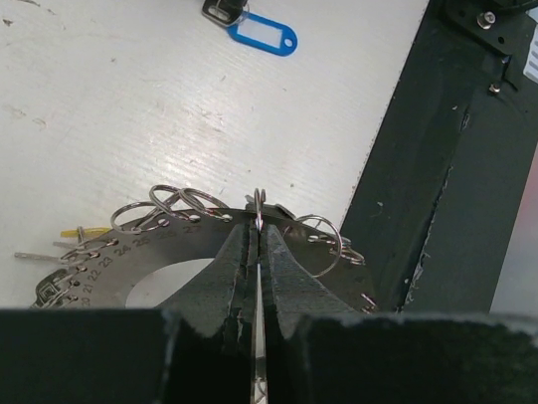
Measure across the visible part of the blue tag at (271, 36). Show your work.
Real span ≈ 4.4 cm
Endpoints: (234, 24), (297, 45)
Apparent span = √((297 - 234)² + (45 - 24)²) = 66 px
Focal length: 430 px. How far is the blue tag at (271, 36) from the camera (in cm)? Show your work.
Distance = focal length · real span / apparent span = 430 · 4.4 / 66 = 28.7 cm
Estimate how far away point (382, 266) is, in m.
0.284
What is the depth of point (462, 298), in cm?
29.6
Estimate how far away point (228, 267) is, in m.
0.102
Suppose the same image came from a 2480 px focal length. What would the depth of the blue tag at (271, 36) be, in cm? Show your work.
Distance = focal length · real span / apparent span = 2480 · 4.4 / 66 = 165.3 cm
